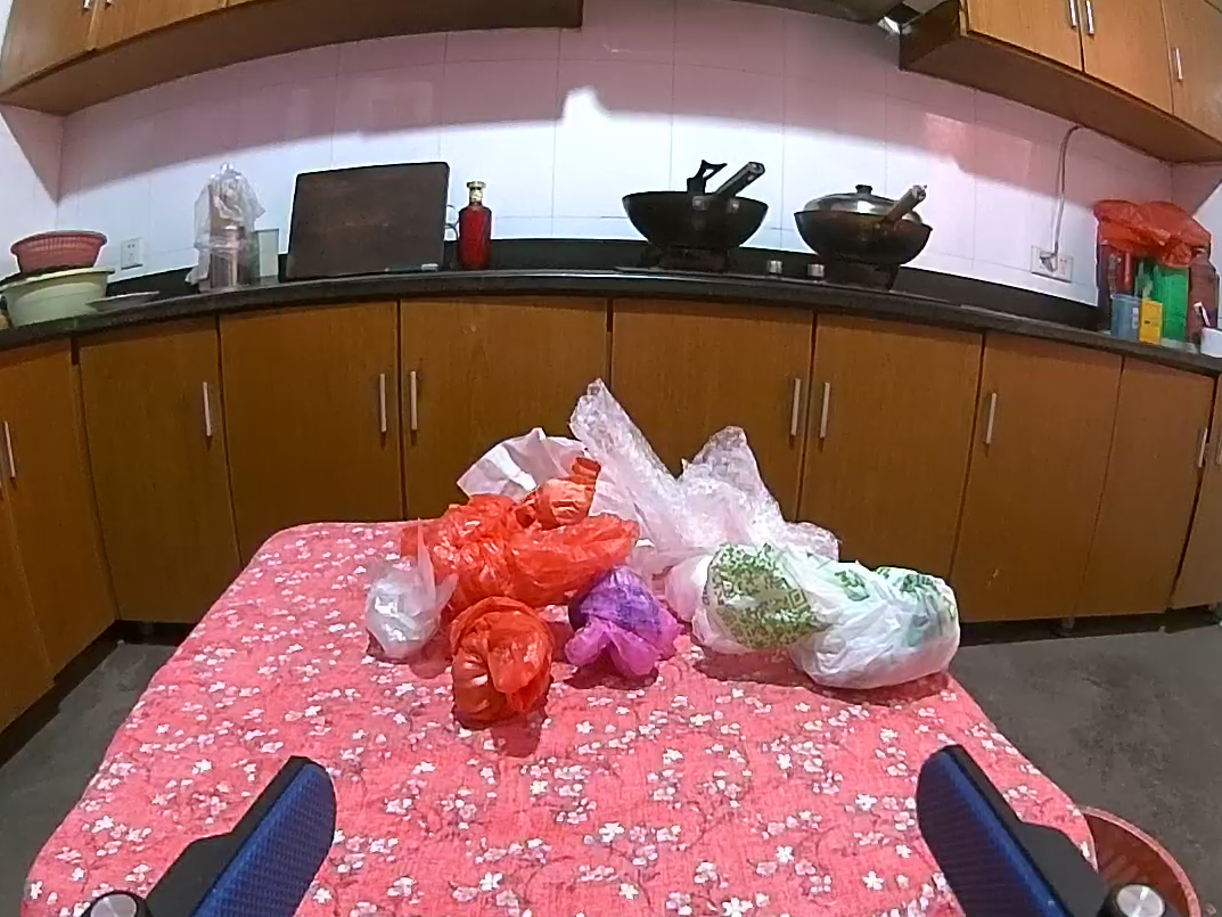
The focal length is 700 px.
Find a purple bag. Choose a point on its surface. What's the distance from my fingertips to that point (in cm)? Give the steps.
Where the fingertips would meet: pixel (627, 740), depth ≈ 13.1 cm
Purple bag: pixel (622, 621), depth ≈ 42.3 cm
Ahead = object depth − fingertip depth = 42.3 − 13.1 = 29.2 cm
Right of the fingertips ≈ -0.3 cm
Down from the fingertips ≈ 0.4 cm
Straight-line distance = √(ahead² + right² + down²) = √(29.2² + (-0.3)² + 0.4²) = 29.2 cm
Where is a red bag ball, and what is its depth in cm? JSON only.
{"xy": [500, 657], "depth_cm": 35.1}
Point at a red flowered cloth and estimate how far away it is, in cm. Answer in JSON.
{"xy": [585, 877], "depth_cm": 28.3}
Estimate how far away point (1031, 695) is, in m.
1.308
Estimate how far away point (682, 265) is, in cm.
142.8
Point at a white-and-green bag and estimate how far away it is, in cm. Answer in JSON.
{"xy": [830, 615], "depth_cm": 41.8}
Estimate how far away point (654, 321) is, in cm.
119.8
